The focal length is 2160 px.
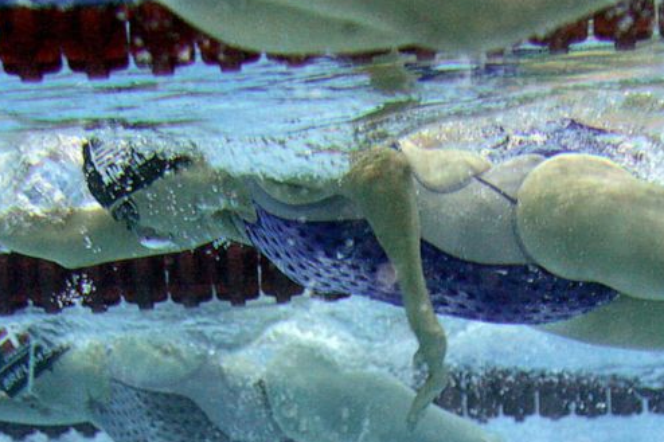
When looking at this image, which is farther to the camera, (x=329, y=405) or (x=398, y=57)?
(x=329, y=405)

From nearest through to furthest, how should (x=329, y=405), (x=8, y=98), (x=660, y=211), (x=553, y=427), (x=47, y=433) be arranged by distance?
(x=660, y=211) → (x=8, y=98) → (x=329, y=405) → (x=47, y=433) → (x=553, y=427)

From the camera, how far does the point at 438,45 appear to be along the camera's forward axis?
15.6 feet

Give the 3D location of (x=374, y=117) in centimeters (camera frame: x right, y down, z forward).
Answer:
(21, -53, 1099)

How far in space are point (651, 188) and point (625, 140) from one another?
4034 millimetres

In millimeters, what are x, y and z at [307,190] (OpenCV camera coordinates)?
(-99, -123, 8609)

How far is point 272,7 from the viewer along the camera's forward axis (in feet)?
17.8

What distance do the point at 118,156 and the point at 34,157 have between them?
4.33 ft

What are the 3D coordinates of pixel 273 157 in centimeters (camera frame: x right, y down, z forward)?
(-30, -33, 1114)

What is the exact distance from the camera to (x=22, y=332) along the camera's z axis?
587 inches

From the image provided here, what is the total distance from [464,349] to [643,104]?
27.1ft

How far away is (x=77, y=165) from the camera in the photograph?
11.6 meters

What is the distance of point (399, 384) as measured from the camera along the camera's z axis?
13718 mm

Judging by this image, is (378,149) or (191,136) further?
(191,136)

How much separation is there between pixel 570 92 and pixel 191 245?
1999 millimetres

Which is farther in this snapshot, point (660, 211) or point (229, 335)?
point (229, 335)

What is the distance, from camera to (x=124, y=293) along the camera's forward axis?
44.9 feet

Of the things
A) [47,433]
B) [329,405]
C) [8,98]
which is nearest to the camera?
[8,98]

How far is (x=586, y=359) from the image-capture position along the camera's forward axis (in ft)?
64.6

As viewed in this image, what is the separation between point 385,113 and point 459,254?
2.52m

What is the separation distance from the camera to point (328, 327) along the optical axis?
17687 millimetres

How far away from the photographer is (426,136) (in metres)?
11.9

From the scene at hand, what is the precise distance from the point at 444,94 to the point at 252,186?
139 centimetres
